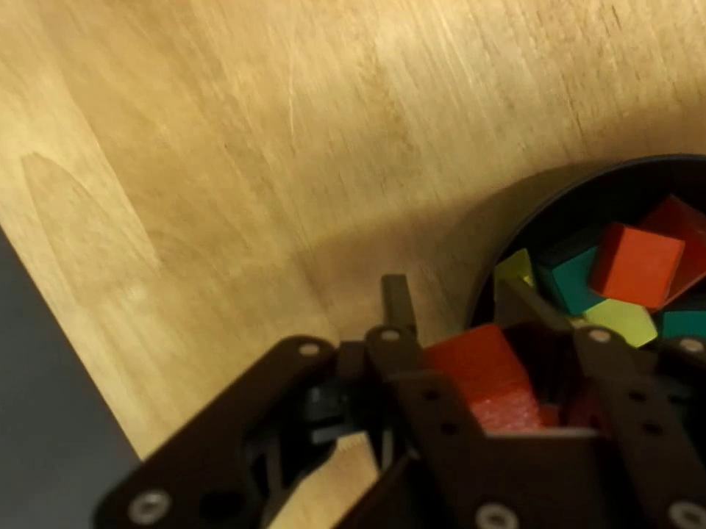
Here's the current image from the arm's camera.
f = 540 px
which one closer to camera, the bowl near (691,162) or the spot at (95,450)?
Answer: bowl near (691,162)
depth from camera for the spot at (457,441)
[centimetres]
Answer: 8.4
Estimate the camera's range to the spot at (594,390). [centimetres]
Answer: 9.7
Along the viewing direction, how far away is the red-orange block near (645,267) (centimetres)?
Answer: 23.6
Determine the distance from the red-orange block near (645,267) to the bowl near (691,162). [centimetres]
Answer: 4.7
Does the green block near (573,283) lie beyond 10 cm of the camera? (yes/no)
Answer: yes
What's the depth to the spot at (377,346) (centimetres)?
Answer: 12.2
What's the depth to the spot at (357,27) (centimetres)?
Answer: 27.3
